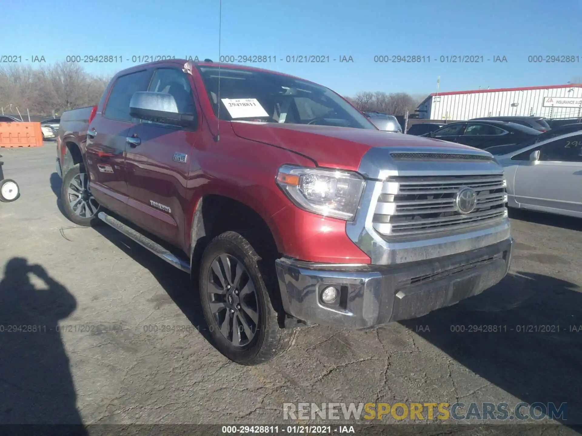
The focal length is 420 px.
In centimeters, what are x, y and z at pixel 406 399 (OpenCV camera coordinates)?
(69, 108, 249)

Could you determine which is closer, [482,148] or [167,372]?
[167,372]

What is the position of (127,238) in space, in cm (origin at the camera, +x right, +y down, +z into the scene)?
(-223, 27, 568)

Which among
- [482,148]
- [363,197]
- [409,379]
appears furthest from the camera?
[482,148]

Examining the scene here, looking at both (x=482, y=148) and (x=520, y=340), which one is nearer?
(x=520, y=340)

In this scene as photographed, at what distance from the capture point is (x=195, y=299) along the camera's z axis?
379 centimetres

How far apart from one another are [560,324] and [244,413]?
2.68m

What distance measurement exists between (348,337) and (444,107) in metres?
41.9

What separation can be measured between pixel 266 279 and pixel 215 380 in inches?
30.3

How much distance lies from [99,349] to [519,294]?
3.66 metres

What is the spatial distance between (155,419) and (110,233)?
407 centimetres

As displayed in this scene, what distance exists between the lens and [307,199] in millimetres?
2262

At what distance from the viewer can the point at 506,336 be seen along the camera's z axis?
3.21m

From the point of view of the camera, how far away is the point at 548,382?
264 cm

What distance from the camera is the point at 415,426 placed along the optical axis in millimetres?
2299

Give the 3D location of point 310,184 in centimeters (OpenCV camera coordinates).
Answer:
(11, -18, 227)

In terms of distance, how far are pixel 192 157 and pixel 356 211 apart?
136 cm

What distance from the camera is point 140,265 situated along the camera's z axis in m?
4.62

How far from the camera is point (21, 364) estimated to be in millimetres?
2742

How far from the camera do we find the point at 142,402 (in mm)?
2410

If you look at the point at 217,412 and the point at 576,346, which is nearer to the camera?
the point at 217,412

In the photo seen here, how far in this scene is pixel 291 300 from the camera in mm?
2240

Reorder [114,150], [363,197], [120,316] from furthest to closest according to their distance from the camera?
[114,150]
[120,316]
[363,197]
